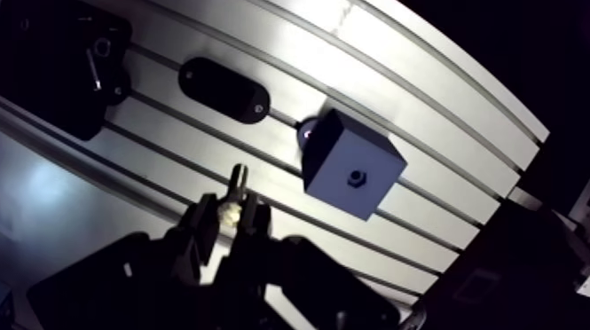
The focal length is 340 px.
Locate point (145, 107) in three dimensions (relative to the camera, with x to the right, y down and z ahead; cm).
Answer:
(-16.7, -6.5, 35.4)

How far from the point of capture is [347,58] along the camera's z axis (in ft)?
1.11

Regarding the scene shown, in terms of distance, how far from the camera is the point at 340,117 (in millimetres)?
332

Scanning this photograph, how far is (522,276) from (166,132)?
2.37m

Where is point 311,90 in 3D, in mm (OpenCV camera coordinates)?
(18, -79, 353)

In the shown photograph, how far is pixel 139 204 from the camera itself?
1.290 feet

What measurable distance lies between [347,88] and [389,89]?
0.05 metres

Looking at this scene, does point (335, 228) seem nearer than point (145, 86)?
No

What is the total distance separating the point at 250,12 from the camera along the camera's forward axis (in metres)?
0.32

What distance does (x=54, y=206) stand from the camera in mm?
387

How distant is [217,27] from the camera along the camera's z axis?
1.053ft

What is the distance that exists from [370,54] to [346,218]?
203mm

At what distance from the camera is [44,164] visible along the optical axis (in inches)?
14.17

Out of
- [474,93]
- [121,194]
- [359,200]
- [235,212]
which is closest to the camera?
[235,212]

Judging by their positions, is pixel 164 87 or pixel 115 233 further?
pixel 115 233

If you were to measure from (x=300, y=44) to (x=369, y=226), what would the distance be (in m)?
0.24

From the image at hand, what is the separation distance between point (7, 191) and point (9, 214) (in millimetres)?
46

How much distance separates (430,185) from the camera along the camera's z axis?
0.41 metres

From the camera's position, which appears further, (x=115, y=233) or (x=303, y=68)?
(x=115, y=233)

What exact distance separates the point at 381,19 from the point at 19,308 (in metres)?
0.81

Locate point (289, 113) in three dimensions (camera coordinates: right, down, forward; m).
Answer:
(-0.006, -0.055, 0.363)

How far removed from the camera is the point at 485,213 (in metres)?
0.43

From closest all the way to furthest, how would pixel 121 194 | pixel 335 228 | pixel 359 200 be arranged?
1. pixel 359 200
2. pixel 121 194
3. pixel 335 228
